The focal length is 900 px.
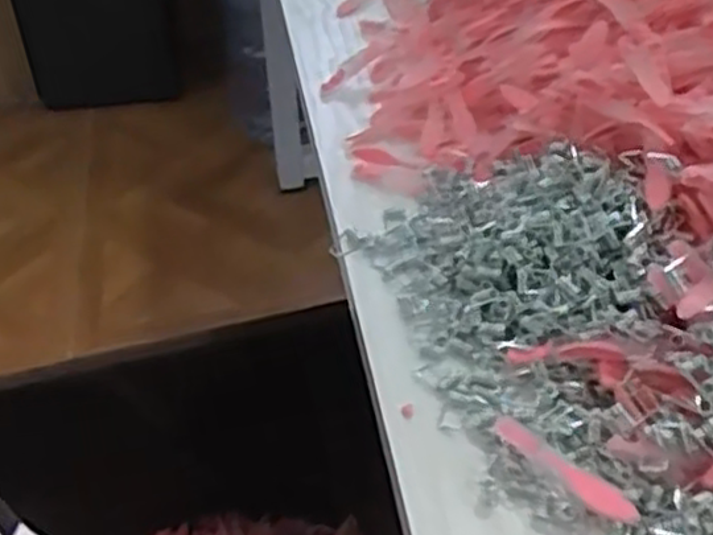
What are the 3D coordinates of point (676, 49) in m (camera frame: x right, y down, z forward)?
(0.205, -0.140, 0.568)

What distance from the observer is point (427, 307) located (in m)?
0.53

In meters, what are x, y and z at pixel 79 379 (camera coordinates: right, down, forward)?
(-0.296, 0.120, 0.974)

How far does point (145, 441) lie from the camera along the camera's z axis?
3.487ft

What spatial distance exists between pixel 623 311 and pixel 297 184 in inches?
58.75

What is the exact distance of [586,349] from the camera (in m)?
0.48

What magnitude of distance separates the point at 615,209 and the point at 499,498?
0.616 feet

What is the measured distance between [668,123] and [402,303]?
0.634 ft

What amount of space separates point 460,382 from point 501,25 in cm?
33.1

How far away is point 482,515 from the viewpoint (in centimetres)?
43.5

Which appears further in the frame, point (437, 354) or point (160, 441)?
point (160, 441)

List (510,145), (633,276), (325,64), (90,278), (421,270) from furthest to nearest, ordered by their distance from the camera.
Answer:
(90,278) → (325,64) → (510,145) → (421,270) → (633,276)

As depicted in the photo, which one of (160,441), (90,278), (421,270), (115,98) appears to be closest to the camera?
(421,270)

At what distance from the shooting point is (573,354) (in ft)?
1.58

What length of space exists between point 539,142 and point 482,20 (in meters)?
0.16

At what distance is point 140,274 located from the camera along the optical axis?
1.71 m

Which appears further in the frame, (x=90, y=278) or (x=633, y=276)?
(x=90, y=278)

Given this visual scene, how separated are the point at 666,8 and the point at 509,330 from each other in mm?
260

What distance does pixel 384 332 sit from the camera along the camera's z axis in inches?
20.93

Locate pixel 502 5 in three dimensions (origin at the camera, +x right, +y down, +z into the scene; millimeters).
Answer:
(117, -209, 709)

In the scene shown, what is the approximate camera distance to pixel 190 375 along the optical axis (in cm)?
100.1

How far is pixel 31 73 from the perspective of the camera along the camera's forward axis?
202.6 cm

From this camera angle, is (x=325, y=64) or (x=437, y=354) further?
(x=325, y=64)
